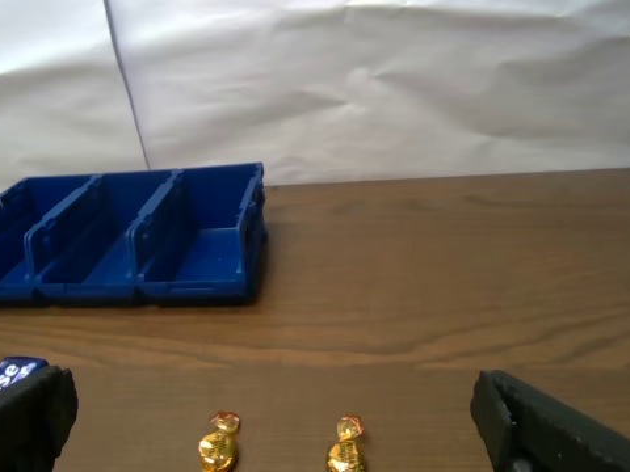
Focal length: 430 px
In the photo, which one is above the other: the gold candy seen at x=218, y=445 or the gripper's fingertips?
The gripper's fingertips
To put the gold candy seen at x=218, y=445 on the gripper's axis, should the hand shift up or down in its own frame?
Down
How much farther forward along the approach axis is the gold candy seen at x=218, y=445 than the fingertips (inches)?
3.8 inches
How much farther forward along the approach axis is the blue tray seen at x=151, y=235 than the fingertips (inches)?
11.0 inches
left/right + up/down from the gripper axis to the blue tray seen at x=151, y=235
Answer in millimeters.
Left by 123 millimeters, then down by 112 millimeters
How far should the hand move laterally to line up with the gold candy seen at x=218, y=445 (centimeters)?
Left by 3.9 centimeters
